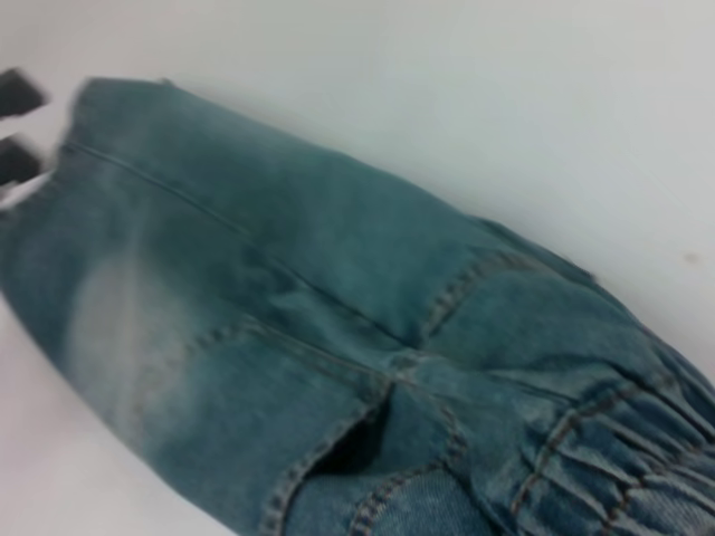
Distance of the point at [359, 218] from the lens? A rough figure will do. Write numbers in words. thirty-three centimetres
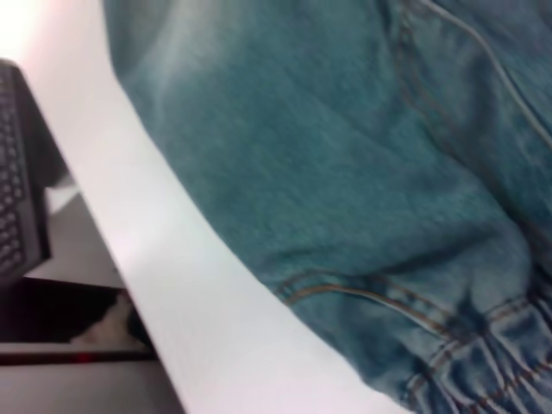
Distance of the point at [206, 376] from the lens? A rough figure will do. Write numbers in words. thirty centimetres
